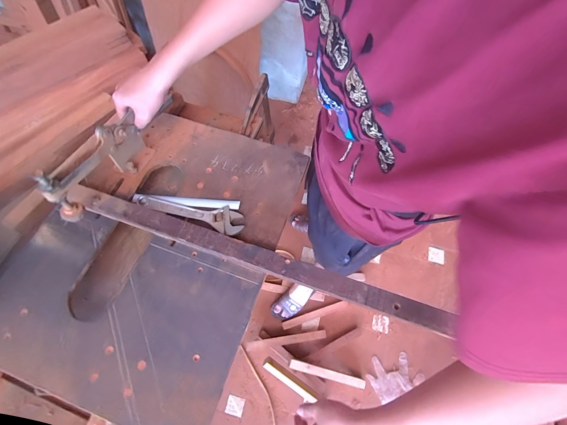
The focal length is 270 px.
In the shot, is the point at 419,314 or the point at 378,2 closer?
the point at 378,2

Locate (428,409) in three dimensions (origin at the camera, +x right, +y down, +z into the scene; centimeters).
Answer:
(15.4, 20.9, 28.8)

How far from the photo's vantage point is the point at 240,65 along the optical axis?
1.218m

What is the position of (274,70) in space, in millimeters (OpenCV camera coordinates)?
(-56, -811, 1551)

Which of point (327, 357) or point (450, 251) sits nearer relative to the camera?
point (327, 357)

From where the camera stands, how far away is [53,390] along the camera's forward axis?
36.6 centimetres

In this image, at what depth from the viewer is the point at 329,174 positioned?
1.550ft

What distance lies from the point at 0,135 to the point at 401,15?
0.779m

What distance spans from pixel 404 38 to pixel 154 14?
1.404m

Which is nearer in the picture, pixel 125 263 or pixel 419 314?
pixel 419 314

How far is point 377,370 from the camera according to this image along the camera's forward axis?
3.706 ft

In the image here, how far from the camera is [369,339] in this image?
1.180 m

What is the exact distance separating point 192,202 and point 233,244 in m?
0.121

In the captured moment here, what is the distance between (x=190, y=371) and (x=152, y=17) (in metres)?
1.422

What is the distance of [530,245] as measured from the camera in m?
0.137

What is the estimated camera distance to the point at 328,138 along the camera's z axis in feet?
1.211

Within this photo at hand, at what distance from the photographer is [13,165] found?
55.4 cm

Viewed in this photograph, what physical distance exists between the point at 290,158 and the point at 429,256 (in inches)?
44.08

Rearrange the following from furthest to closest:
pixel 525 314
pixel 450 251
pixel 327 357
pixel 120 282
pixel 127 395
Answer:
pixel 450 251 > pixel 327 357 > pixel 120 282 > pixel 127 395 > pixel 525 314

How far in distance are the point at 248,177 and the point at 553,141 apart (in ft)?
1.446

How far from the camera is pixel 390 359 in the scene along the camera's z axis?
3.791 feet

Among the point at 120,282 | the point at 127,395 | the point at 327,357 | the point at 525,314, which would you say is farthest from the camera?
the point at 327,357

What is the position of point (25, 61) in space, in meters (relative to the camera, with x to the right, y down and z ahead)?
(-0.546, -0.319, 0.562)
